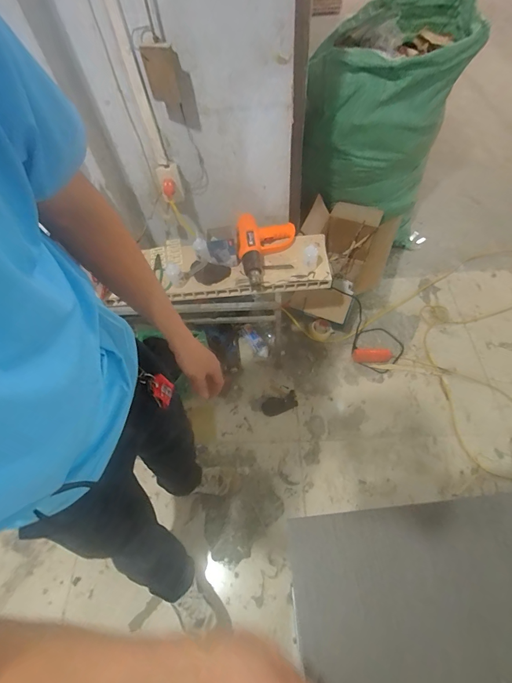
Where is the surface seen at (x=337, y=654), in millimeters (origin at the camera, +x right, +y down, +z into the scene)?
(94, 357, 372)

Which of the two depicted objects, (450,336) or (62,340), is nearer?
(62,340)

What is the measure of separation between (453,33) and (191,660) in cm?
182.5

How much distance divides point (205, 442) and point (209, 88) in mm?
1187

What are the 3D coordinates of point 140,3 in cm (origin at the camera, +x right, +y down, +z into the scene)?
(-24.4, -71.3, 68.8)

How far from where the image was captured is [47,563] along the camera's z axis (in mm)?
1187

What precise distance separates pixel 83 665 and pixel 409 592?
1.197 feet

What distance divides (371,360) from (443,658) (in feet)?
3.74

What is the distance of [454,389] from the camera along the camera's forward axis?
1310 mm

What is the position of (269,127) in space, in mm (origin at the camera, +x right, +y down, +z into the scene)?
(38, -619, 945)

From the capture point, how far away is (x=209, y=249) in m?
1.06

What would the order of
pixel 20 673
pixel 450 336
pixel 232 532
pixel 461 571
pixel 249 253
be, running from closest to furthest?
pixel 20 673, pixel 461 571, pixel 249 253, pixel 232 532, pixel 450 336

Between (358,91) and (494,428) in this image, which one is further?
(494,428)

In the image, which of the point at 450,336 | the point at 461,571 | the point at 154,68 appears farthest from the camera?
the point at 450,336

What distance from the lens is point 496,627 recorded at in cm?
37.2

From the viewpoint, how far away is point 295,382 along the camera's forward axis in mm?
1417

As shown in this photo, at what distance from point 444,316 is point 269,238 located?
0.92m

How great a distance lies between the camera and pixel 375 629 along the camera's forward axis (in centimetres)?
38.7

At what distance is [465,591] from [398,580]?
7.6cm

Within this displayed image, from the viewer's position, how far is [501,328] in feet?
4.56

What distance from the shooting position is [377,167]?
130.9cm

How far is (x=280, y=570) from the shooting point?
1.09 meters
